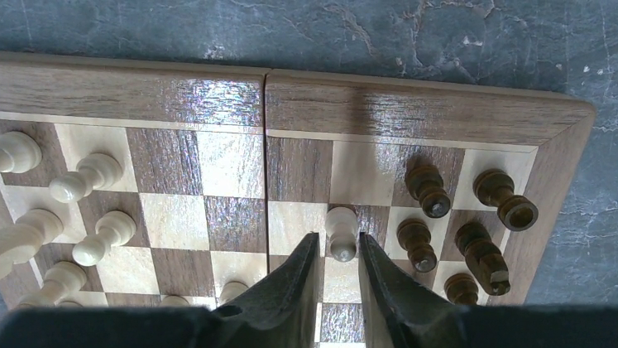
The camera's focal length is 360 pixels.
Is the tool center point of the end effector to the left of the dark pawn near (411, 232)?
yes
If the dark pawn stays put, which way does the board near (248, 147) go to reach it, right or left?
right
If the dark pawn were slid to the board near (248, 147), which way would it move in the image, down or up?
up
Say the robot moves its gripper 2 in forward in the direction it's pointing. Would the fingertips end up past where they'd be level with the board near (248, 147)?
yes
